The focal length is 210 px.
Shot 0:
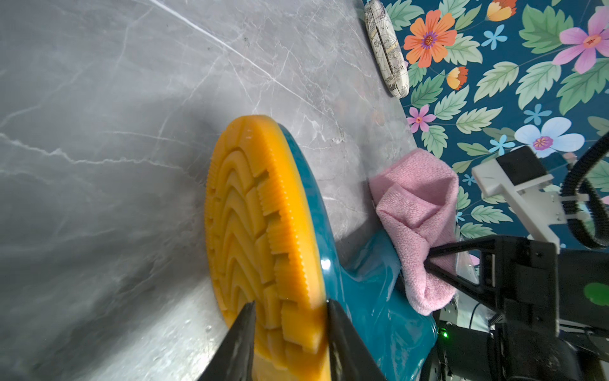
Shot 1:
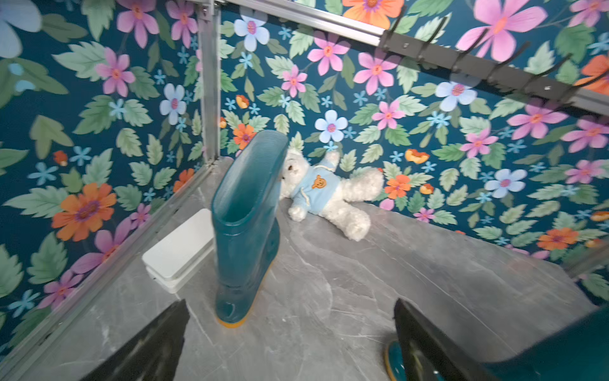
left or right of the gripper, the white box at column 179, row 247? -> left
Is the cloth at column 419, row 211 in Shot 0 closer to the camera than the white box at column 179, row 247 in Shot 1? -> yes
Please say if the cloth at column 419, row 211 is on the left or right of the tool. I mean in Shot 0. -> right
